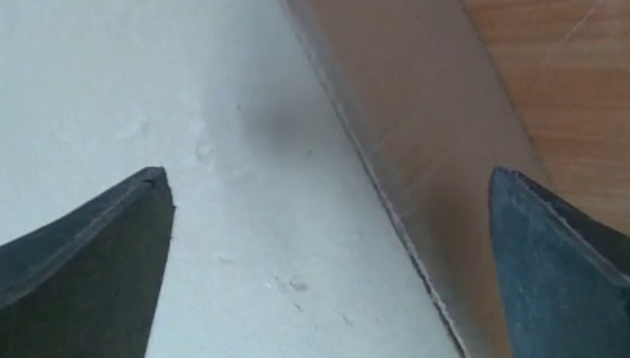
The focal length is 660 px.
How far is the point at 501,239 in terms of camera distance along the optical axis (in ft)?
0.444

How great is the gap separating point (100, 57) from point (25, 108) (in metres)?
0.052

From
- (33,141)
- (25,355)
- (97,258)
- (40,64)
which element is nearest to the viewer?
(25,355)

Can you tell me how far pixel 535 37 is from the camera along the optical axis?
174 mm

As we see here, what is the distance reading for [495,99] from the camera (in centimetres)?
17.9

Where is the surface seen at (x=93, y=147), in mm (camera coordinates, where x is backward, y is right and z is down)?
(-206, -69, -10)

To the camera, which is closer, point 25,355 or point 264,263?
point 25,355

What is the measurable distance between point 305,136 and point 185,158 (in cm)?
4.5

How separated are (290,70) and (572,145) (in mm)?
86

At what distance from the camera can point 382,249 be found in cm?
15.1

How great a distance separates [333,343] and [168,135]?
0.230 feet

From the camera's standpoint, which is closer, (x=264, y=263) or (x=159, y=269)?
(x=159, y=269)

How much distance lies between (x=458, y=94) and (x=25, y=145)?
152mm

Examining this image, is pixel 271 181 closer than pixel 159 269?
No

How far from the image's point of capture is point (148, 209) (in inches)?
5.25

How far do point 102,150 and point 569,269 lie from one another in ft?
0.491

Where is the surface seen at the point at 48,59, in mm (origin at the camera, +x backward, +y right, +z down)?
(-202, -82, -37)

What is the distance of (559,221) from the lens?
10.7cm

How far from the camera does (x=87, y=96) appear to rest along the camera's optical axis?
198 millimetres

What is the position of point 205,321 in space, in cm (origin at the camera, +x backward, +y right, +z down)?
(-20.8, -3.3, 4.3)

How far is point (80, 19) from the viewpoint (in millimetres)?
184

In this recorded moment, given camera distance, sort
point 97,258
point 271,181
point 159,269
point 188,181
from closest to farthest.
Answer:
point 97,258 → point 159,269 → point 271,181 → point 188,181

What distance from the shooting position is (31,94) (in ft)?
0.708
